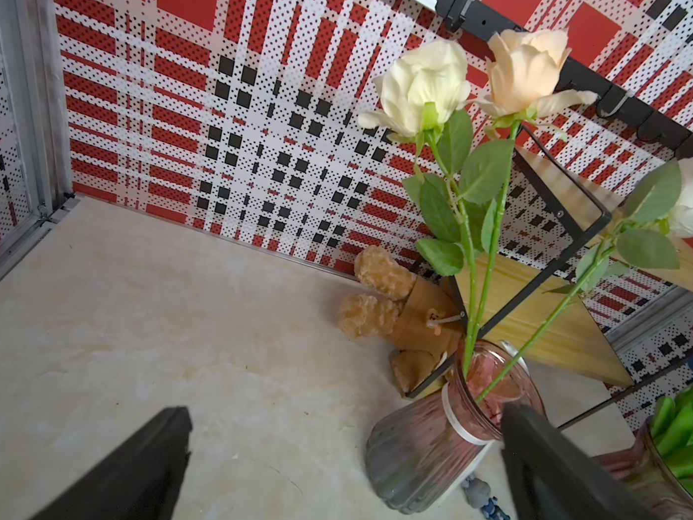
- Gripper-frame vertical error to the vase located at (424, 450)? Measure in cm. No need to be exact.
- I'd say 27 cm down.
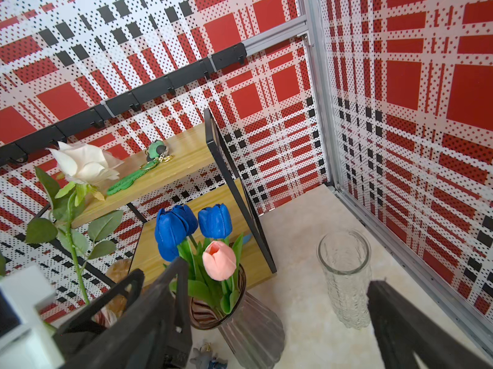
- Gripper-frame vertical error to the smoky vase located at (253, 329)? Measure in cm. No need to be exact.
- I'd say 27 cm down.
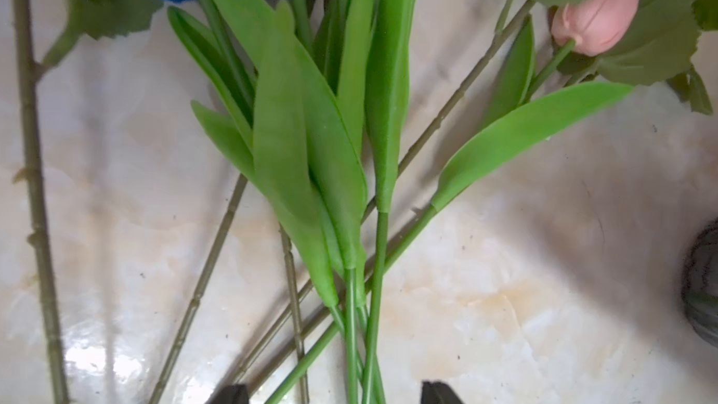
- Gripper-frame vertical error to the pink tulip located at (598, 18)? Measure in cm. No need to be exact.
- I'd say 9 cm up.
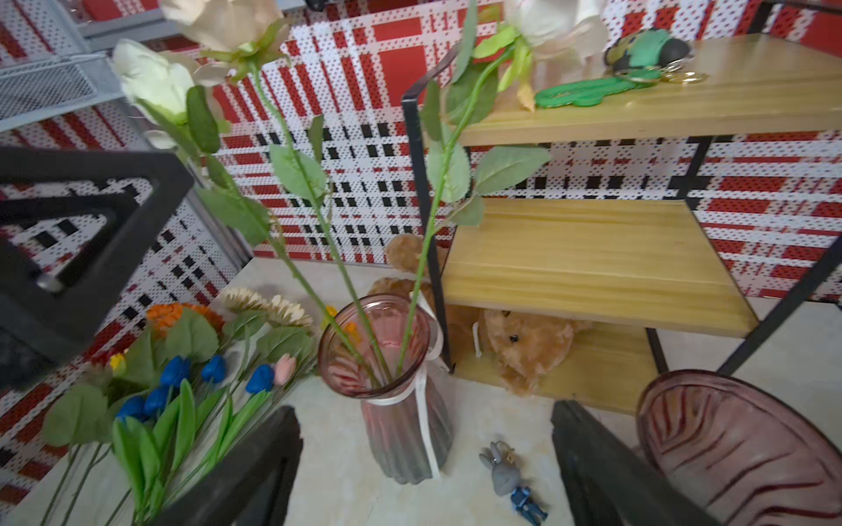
- Gripper-frame vertical error to the green keychain located at (588, 93)? Measure in cm. No need to be exact.
- I'd say 9 cm up.
